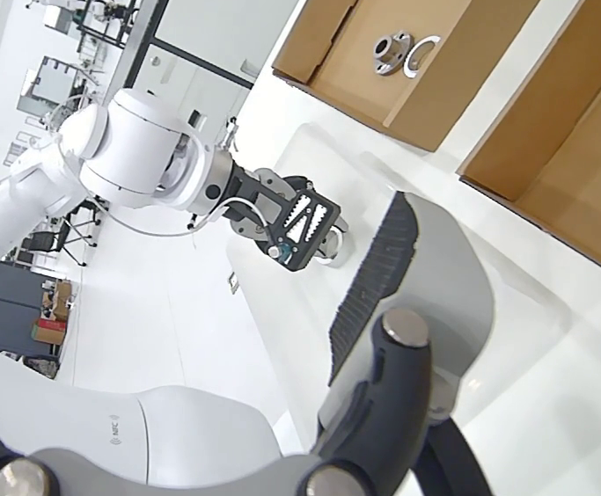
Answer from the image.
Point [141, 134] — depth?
Approximately 0.346 m
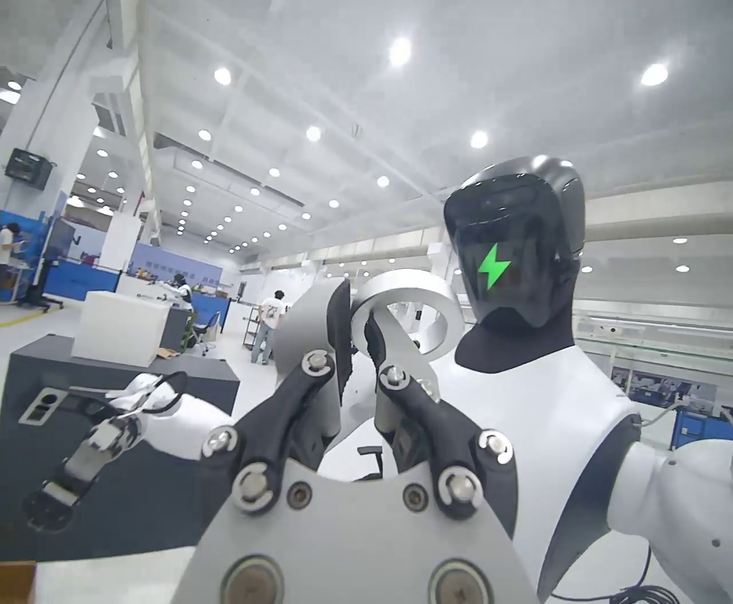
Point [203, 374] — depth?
Approximately 1.082 m
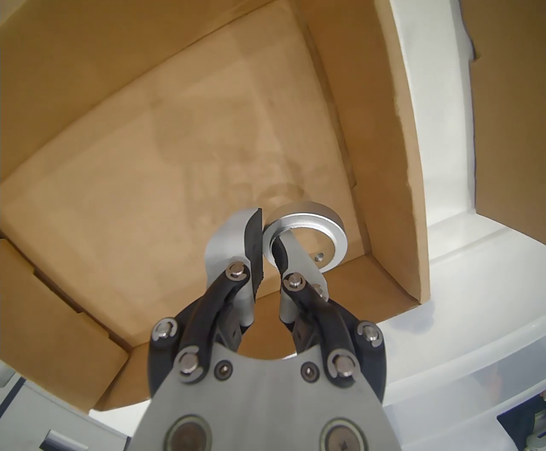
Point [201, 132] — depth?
Approximately 0.140 m
